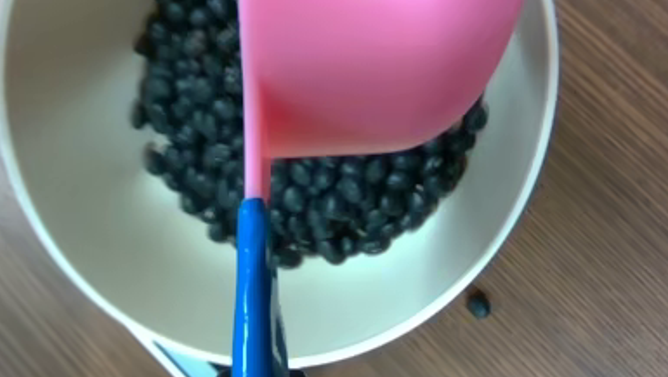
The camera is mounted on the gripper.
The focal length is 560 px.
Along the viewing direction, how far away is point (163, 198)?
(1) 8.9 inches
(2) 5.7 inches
(1) 8.9 inches
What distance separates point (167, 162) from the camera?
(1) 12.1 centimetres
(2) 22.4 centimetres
(2) 22.4 centimetres
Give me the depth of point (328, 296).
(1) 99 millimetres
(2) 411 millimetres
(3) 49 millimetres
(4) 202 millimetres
(4) 202 millimetres
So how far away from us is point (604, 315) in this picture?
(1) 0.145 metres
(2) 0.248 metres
(2) 0.248 metres
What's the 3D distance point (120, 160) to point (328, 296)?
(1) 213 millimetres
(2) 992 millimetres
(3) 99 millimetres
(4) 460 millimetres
(3) 99 millimetres
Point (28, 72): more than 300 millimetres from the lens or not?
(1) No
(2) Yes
(1) No
